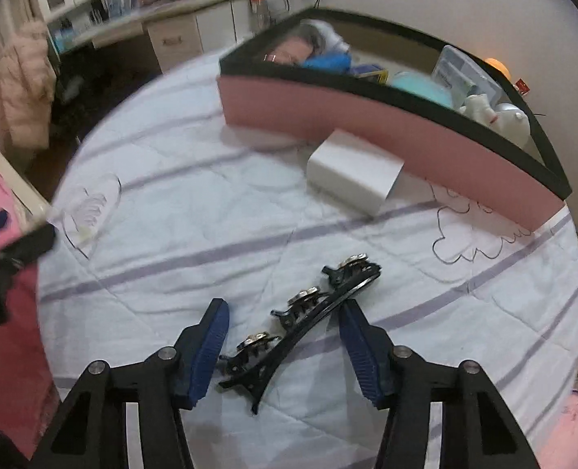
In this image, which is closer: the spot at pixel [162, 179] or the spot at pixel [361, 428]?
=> the spot at pixel [361, 428]
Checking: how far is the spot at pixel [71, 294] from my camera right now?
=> approximately 11.1 centimeters
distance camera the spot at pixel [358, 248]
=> approximately 13.2 centimeters
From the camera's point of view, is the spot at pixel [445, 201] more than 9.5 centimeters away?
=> yes
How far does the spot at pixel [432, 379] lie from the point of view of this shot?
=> approximately 6.2 centimeters
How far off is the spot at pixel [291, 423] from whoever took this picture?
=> approximately 8.8 centimeters
